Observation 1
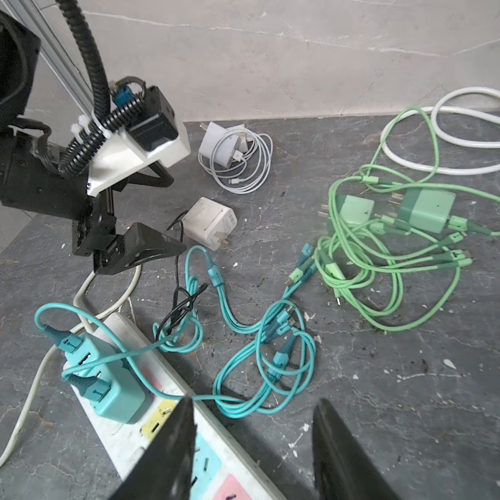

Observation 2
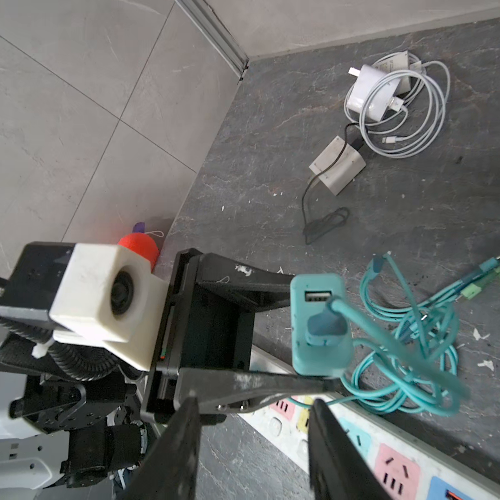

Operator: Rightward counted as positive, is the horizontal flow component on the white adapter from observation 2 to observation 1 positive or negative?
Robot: negative
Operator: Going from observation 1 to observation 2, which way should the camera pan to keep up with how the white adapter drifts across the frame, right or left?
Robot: right
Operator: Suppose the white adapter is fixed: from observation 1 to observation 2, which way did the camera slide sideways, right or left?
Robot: left
